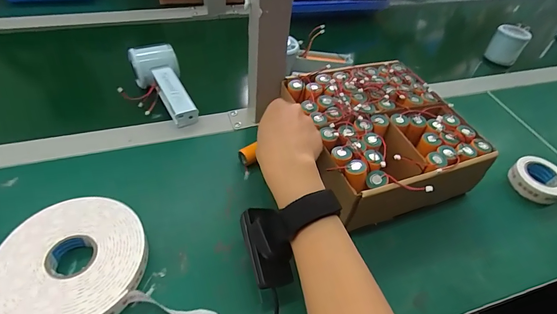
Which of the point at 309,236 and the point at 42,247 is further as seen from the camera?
the point at 42,247

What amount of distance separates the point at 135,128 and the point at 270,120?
21.4 cm

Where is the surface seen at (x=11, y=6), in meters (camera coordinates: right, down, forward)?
(-0.498, -0.280, 0.636)

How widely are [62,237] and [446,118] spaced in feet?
1.411

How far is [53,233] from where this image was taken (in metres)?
0.324

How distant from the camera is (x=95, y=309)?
28.1 centimetres

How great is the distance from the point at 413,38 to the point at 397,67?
30.21 inches

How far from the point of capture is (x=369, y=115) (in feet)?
1.304

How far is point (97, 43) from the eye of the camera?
3.141ft

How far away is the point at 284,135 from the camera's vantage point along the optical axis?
12.85 inches

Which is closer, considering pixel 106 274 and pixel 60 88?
pixel 106 274

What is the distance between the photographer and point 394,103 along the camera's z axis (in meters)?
0.420

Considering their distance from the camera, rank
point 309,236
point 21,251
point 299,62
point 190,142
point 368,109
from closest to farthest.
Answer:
point 309,236 < point 21,251 < point 368,109 < point 190,142 < point 299,62

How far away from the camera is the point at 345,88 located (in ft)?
1.407

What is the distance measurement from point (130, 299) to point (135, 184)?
0.158 metres

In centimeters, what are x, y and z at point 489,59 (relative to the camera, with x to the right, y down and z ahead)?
(40.6, -18.7, 65.4)

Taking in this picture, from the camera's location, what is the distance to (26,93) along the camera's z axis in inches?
42.72

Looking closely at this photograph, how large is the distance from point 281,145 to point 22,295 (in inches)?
10.02

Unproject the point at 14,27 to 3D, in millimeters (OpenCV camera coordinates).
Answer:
(-470, -231, 607)

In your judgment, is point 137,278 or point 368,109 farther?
point 368,109

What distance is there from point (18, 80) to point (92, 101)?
0.672 feet

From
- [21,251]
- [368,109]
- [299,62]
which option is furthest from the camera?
[299,62]

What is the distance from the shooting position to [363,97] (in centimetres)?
42.2
